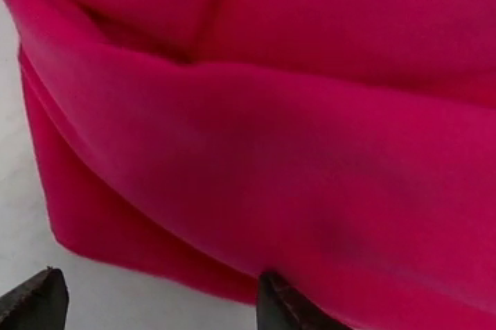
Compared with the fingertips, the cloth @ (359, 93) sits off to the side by 0.047 m right.
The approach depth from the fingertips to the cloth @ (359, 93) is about 0.022 m.
